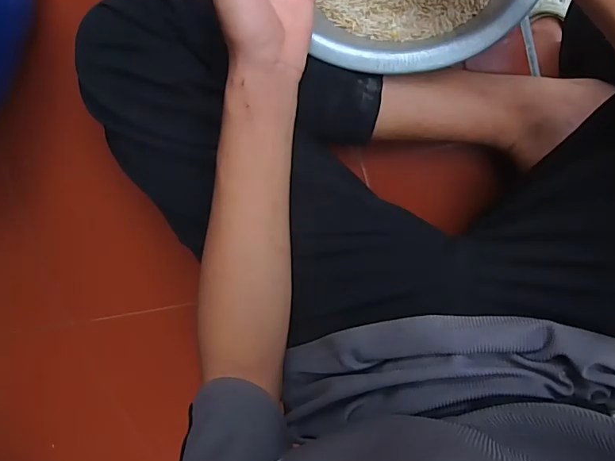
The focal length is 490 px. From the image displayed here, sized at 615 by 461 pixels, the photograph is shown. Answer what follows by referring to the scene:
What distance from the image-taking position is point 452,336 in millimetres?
377

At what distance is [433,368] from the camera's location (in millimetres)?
373

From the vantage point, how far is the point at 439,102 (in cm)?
42.4

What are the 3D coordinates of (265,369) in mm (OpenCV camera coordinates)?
(-38, 117, 401)

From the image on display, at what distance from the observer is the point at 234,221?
1.227 ft

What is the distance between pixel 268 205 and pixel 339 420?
19.6 centimetres

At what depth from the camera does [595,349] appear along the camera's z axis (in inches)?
13.50

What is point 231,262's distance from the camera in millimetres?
379

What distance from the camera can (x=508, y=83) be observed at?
423mm

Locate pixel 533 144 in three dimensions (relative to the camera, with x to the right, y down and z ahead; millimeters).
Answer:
(210, -81, 417)

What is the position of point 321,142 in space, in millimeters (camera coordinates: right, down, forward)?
(13, -85, 472)

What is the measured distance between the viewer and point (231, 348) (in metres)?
0.386

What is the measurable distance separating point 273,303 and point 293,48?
203 mm

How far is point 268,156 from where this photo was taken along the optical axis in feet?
1.205

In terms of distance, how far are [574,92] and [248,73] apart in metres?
0.320
